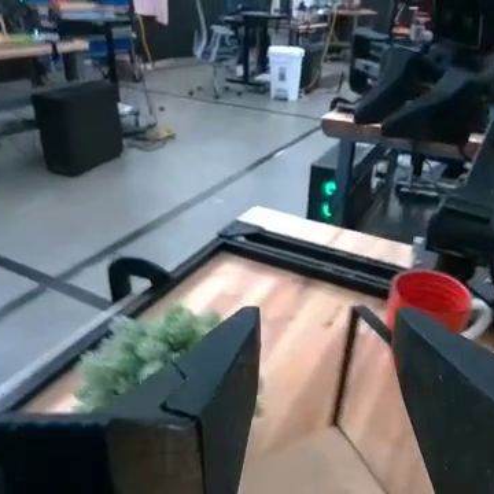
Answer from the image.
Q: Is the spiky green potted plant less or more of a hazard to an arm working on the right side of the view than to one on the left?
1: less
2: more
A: 1
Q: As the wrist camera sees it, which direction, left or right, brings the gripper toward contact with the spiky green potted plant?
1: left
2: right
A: 1
